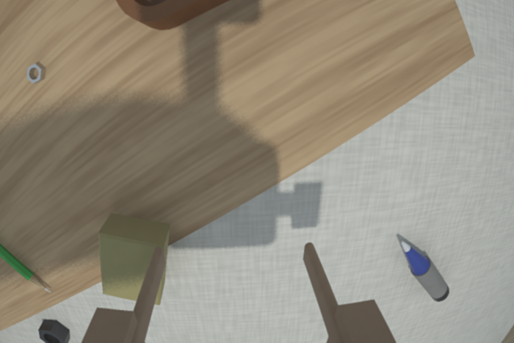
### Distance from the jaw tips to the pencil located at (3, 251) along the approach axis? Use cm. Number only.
1.7

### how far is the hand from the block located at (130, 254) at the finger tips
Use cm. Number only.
5.4

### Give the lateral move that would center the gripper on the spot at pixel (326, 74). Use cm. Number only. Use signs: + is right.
4.7

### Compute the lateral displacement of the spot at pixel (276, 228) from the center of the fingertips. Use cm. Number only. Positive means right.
2.6

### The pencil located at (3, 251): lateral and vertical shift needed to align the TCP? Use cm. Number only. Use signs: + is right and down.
(-16.9, 2.6)

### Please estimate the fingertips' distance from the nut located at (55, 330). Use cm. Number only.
18.2

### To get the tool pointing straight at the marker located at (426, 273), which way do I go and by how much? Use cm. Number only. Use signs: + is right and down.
(14.1, 4.3)

